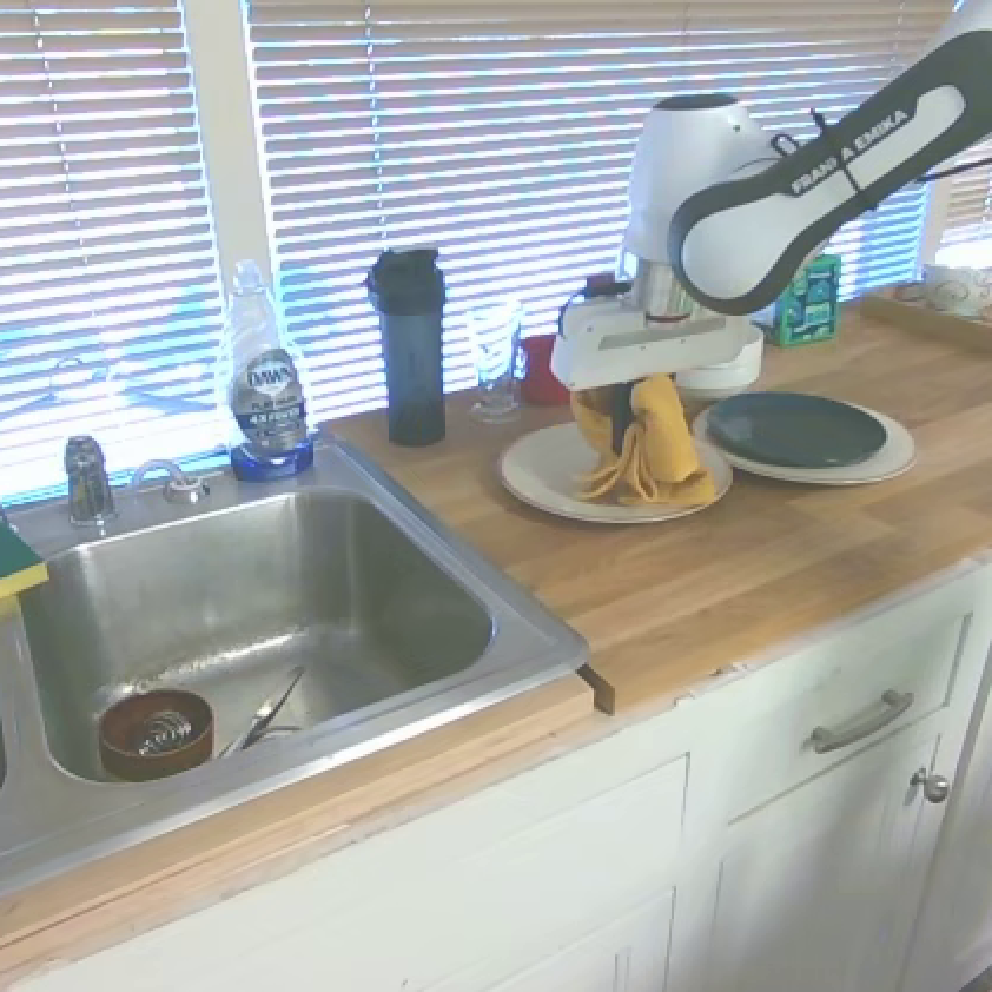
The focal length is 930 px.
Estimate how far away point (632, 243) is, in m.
0.82
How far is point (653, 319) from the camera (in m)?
0.85
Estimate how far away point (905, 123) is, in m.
0.60
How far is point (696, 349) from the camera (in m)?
0.90
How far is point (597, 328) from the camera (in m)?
0.84
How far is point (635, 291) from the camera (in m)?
0.83
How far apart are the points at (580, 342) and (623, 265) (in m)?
0.08
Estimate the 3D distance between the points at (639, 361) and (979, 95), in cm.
36.4
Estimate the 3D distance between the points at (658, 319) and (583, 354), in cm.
7.6
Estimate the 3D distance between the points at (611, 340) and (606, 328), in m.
0.02
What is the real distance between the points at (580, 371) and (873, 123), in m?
0.33
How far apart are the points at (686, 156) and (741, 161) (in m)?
0.04
